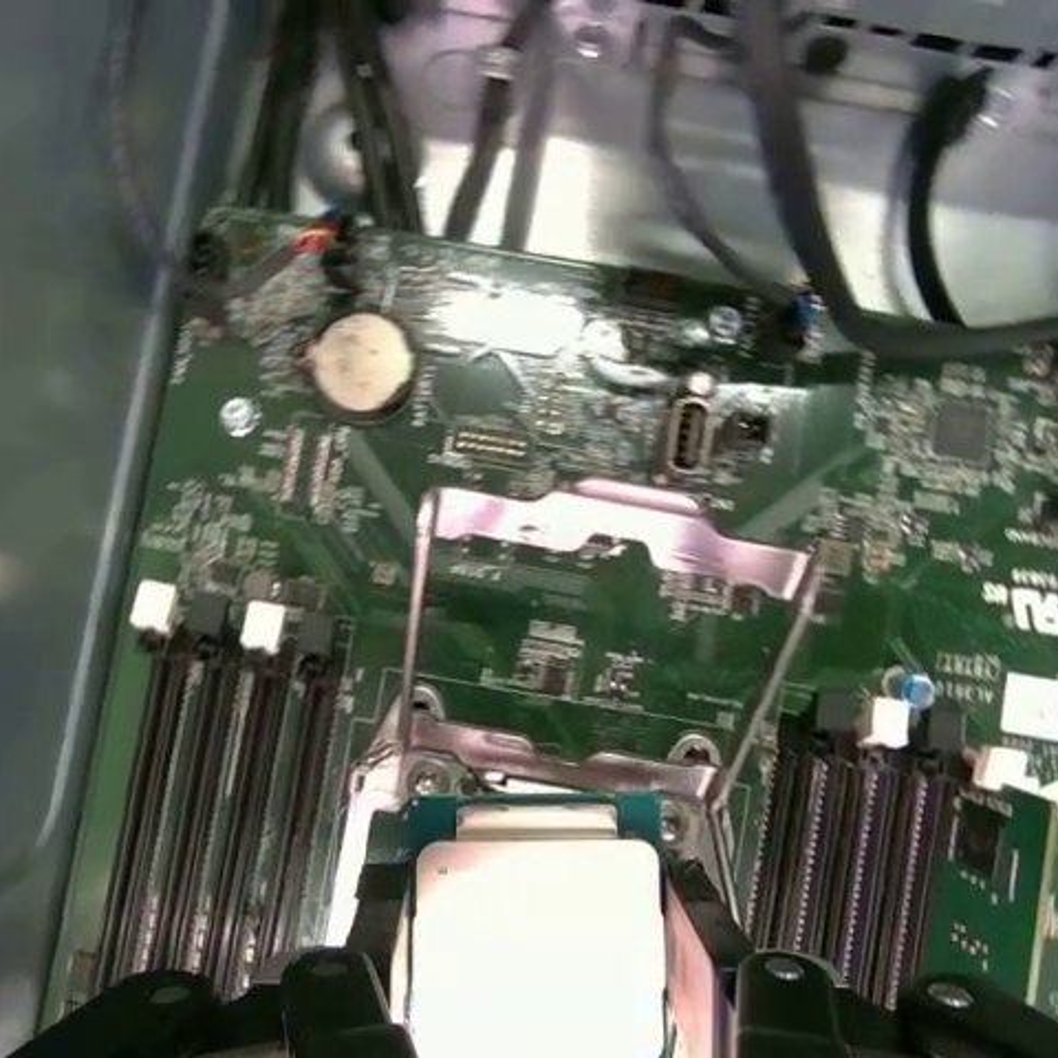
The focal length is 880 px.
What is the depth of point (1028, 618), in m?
0.175
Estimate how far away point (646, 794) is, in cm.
16.4
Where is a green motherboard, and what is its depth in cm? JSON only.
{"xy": [929, 479], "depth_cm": 17.8}
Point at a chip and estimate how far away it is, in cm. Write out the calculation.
Position in the image: (964, 424)
Opposite edges: (956, 458), (968, 401)
Apparent size = √((968 − 956)² + (458 − 401)²) = 58 px
Physical size ≈ 1.2 cm
Depth = focal length × physical size / apparent size = 880 × 1.2 / 58 = 18.2 cm
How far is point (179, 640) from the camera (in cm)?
16.9
